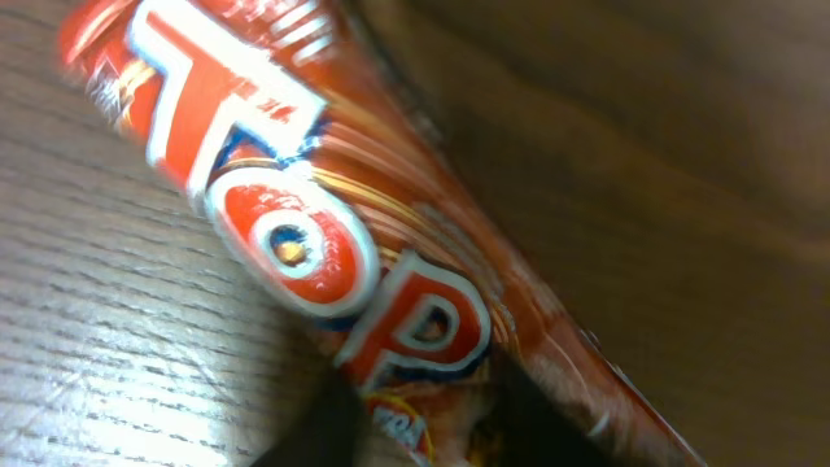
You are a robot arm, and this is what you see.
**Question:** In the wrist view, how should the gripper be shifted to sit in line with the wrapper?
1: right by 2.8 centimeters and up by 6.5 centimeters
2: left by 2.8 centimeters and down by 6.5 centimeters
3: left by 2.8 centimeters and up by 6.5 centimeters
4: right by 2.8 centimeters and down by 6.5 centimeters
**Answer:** 3

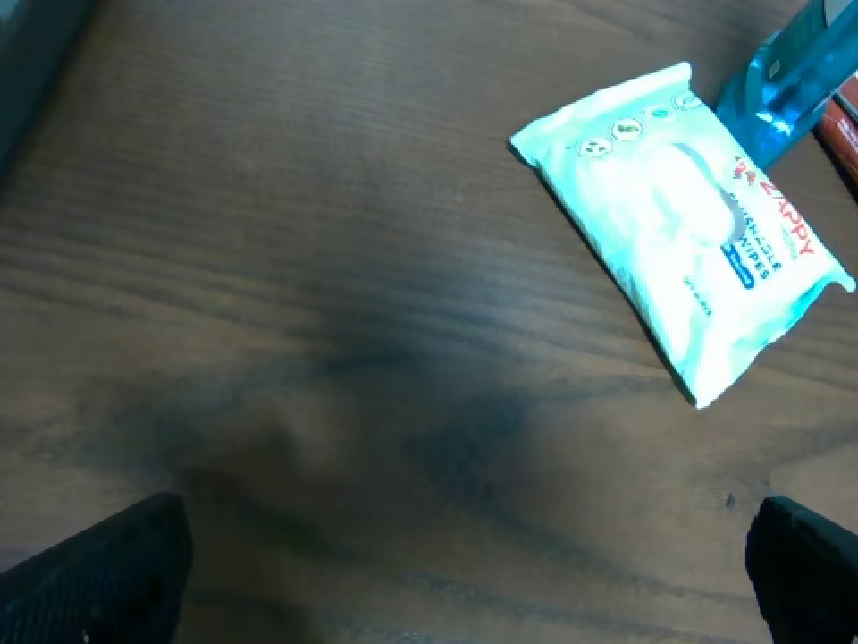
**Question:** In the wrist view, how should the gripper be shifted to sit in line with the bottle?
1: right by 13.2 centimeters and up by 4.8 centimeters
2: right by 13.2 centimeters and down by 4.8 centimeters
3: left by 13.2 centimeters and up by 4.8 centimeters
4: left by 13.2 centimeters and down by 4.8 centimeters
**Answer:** 1

